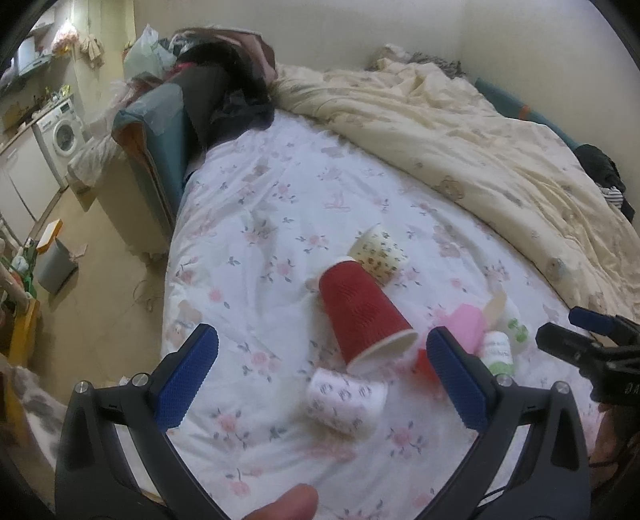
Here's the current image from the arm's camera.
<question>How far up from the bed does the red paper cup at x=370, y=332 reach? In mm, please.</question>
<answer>82</answer>
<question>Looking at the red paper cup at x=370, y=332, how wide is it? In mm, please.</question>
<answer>70</answer>
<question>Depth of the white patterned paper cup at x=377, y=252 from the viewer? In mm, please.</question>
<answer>324</answer>
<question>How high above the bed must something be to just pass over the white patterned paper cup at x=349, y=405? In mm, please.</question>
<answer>66</answer>
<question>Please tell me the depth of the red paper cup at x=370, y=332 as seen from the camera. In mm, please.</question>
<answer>225</answer>
